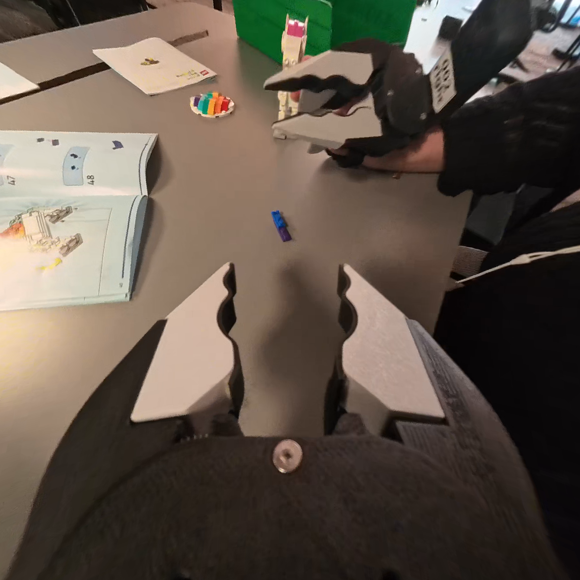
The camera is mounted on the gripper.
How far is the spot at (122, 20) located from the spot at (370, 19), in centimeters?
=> My estimate is 49.9 centimeters.
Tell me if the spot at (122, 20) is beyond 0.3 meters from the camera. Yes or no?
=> Yes
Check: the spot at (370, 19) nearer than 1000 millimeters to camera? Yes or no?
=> Yes
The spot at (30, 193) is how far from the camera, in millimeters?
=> The spot at (30, 193) sits about 239 millimeters away.
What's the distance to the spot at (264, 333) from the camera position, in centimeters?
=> Maybe 19.9 centimeters.
